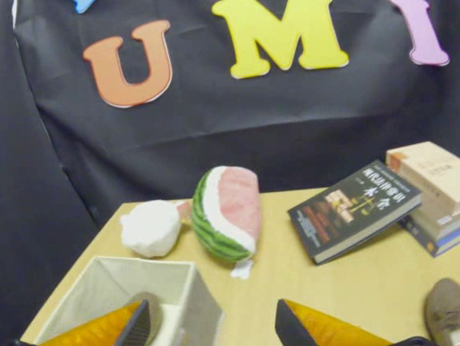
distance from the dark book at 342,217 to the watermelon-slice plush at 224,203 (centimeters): 24.5
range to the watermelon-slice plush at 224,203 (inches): 20.2
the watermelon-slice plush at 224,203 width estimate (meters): 0.139
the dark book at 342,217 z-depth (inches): 19.1
